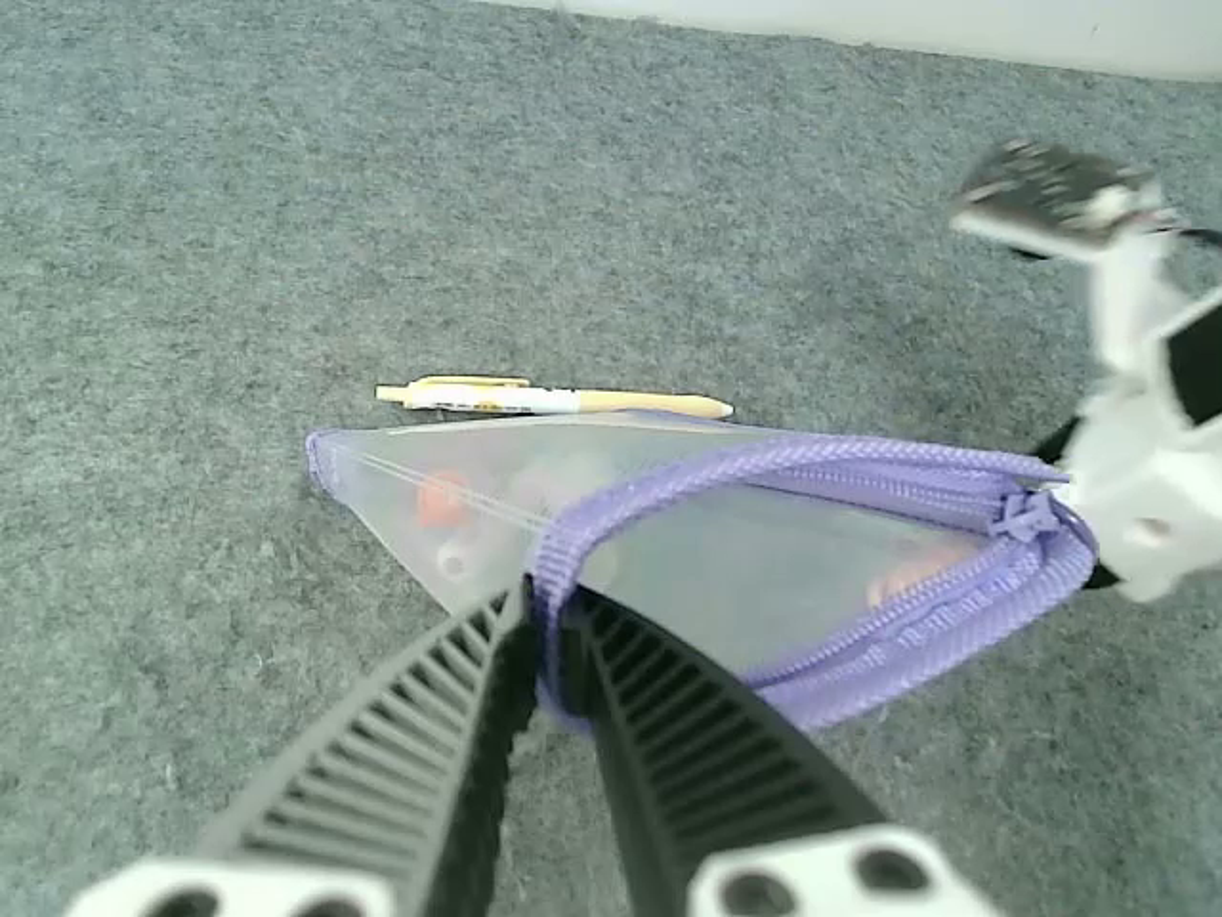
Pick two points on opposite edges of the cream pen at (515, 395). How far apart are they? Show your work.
Physical size ~ 14.4 cm
Edges: (377, 390), (728, 403)
Apparent size = sqrt((728 - 377)**2 + (403 - 390)**2) = 351 px
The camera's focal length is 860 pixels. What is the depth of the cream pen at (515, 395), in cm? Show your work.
Depth = focal length * physical size / apparent size = 860 * 14.4 / 351 = 35.3 cm
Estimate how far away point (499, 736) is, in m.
0.107
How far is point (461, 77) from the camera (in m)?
0.413
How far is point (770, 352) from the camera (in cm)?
38.9
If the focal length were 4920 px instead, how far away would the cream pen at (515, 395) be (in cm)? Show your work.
Depth = focal length * physical size / apparent size = 4920 * 14.4 / 351 = 201.8 cm
